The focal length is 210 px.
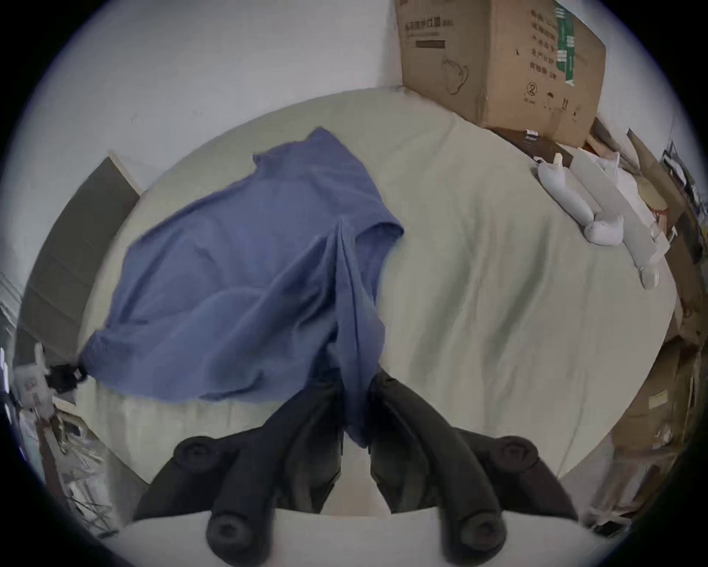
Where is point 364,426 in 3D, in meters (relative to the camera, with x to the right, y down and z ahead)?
(0.005, 0.068, 0.085)

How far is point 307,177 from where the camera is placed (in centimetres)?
29.6

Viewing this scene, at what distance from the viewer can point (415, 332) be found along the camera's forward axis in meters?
0.166

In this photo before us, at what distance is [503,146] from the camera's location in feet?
0.978

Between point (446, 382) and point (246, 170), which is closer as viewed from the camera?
point (446, 382)

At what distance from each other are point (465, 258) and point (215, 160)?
700 mm

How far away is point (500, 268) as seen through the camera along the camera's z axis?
17.9cm

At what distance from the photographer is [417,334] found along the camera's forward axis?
16.5cm

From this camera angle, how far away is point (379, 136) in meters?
0.339

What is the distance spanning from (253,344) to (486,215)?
0.294 metres

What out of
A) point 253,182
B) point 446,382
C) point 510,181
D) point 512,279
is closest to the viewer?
point 446,382

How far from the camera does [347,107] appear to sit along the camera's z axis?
488 mm

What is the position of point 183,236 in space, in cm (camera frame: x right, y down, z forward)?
(-31.0, -8.7, 29.2)

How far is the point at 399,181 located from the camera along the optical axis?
0.850ft

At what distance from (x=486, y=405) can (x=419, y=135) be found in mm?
432

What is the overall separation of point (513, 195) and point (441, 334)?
0.236 m

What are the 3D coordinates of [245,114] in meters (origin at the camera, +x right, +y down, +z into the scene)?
(-0.485, -0.754, 0.648)

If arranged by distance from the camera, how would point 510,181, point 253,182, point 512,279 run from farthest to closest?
point 253,182
point 510,181
point 512,279

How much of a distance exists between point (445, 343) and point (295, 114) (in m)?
0.777

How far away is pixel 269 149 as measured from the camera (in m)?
0.390

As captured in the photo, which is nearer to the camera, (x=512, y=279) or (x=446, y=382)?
(x=446, y=382)

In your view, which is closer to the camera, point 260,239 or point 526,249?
point 526,249

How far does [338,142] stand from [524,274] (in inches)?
14.40
